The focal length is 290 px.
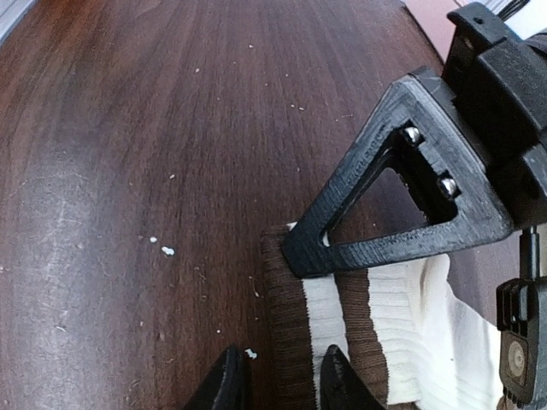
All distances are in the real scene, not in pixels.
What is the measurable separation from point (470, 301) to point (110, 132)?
0.232 m

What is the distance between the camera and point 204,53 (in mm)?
155

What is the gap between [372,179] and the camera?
0.354ft

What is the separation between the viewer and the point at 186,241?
0.355ft

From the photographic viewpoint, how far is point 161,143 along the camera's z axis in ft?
0.396

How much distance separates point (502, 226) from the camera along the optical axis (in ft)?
0.222

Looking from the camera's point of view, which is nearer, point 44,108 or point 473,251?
point 44,108

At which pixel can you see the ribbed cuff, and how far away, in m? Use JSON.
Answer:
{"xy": [286, 325], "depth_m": 0.108}

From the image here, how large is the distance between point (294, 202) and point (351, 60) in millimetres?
153

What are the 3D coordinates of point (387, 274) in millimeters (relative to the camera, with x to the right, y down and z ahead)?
(54, 35, 134)

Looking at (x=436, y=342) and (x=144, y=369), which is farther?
(x=436, y=342)

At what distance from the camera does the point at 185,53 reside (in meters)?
0.149

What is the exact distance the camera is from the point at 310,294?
115 millimetres

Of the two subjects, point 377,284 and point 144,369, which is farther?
point 377,284

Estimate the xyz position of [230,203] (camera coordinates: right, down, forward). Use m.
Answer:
(-0.020, 0.000, 0.122)

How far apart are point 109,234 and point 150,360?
0.049 metres

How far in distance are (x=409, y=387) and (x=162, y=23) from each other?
25.3 cm

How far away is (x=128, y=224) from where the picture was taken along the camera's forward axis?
3.99 inches
